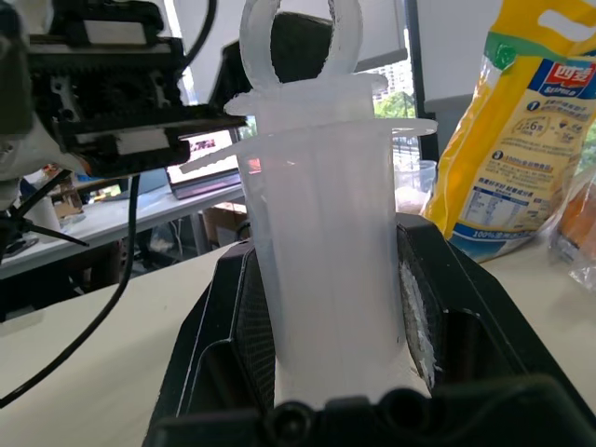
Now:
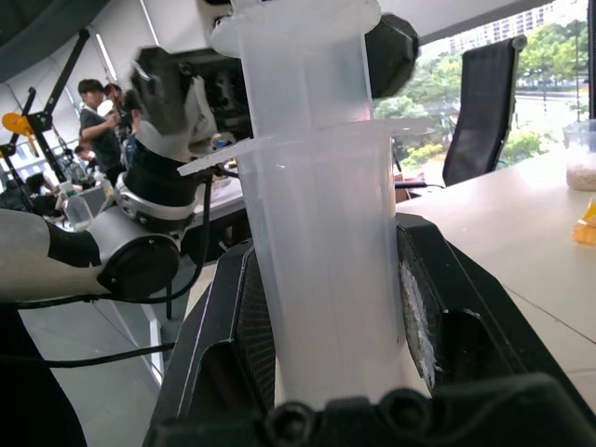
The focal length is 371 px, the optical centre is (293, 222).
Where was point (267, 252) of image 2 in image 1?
moved
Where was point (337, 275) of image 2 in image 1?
moved
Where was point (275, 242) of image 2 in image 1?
moved
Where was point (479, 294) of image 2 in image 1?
on the gripper
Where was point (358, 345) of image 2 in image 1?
moved
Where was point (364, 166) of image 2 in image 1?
moved
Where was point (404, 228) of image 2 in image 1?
on the gripper
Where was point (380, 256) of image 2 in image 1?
moved
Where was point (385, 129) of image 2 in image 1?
moved
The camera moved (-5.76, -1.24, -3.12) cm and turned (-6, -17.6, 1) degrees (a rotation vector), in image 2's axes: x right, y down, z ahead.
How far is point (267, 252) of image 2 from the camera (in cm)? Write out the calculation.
Same point in image 1: it moved, so can't triangulate
Depth by eye ≈ 7.8 cm
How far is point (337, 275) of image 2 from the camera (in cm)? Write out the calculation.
Same point in image 1: it moved, so can't triangulate
Depth by eye ≈ 7.9 cm
